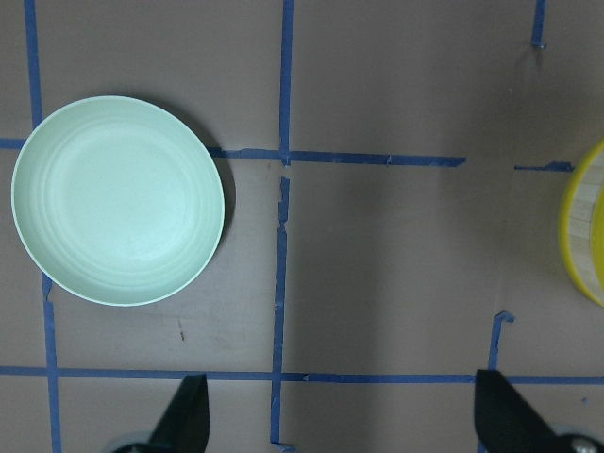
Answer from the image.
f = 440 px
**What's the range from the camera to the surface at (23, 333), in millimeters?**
466 millimeters.

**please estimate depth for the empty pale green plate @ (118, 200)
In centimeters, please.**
44.1 centimeters.

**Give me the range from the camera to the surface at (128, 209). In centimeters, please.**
44.3 centimeters.

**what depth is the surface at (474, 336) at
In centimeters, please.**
48.7 centimeters.

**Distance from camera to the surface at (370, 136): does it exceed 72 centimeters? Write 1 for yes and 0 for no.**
0

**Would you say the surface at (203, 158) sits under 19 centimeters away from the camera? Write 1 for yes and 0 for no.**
0

